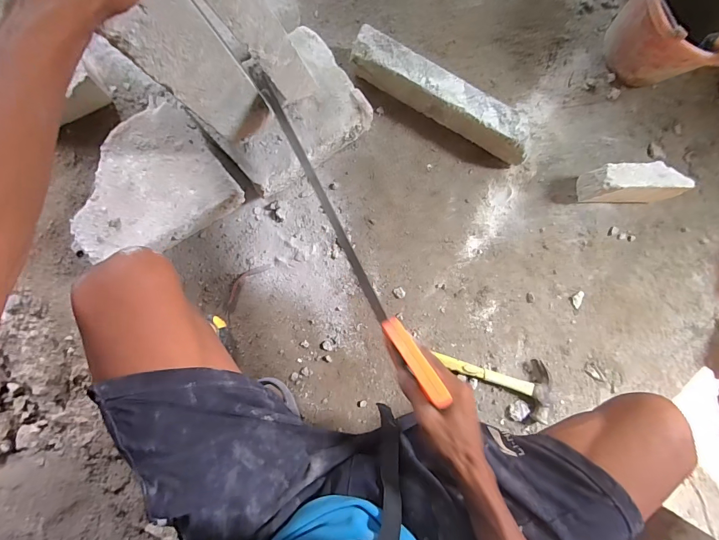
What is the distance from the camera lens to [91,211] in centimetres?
56.2

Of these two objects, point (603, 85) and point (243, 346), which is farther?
point (603, 85)

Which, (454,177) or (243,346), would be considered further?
(454,177)

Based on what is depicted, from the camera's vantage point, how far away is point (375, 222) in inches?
26.86

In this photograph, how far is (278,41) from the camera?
0.450 m

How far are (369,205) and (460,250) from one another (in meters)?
0.206

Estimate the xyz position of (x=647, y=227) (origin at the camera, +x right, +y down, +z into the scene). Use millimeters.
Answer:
(633, -93, 761)

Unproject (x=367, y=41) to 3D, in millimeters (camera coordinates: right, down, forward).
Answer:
(14, -414, 629)

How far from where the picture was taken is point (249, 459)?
36.9cm

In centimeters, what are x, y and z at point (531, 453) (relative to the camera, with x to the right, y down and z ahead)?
(21.8, 23.3, 44.0)

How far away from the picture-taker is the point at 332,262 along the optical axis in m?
0.677

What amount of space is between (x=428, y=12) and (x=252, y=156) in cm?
49.4

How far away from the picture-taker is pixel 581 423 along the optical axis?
0.455 metres

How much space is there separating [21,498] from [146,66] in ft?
2.508

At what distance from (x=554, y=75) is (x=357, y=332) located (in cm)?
68.7

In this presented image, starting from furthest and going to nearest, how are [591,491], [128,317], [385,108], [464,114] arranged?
1. [385,108]
2. [464,114]
3. [591,491]
4. [128,317]

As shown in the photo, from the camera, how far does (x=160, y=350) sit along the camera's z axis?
1.090ft

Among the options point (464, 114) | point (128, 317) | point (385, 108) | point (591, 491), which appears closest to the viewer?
point (128, 317)

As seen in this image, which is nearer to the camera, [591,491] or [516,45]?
[591,491]

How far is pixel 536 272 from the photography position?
2.385 feet

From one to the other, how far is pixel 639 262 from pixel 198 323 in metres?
0.862

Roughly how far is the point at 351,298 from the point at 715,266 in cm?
80.1

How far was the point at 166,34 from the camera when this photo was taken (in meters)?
0.352
